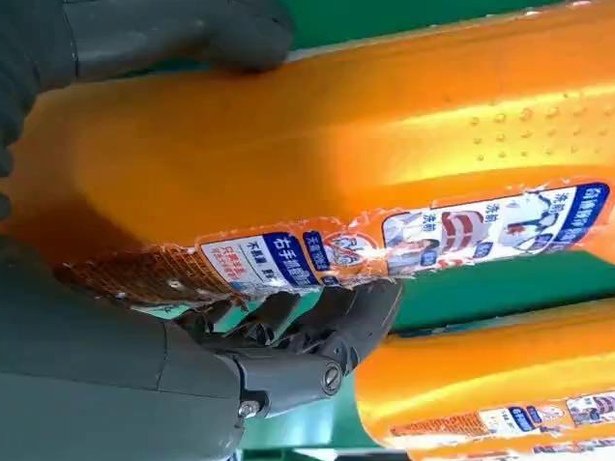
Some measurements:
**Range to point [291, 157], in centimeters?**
9.8cm

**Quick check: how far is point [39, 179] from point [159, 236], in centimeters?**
3.4cm

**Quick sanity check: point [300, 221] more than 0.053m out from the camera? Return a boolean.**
true

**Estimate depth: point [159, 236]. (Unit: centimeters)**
10.8cm

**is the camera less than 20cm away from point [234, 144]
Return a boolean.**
true

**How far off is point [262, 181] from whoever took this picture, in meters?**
0.101m

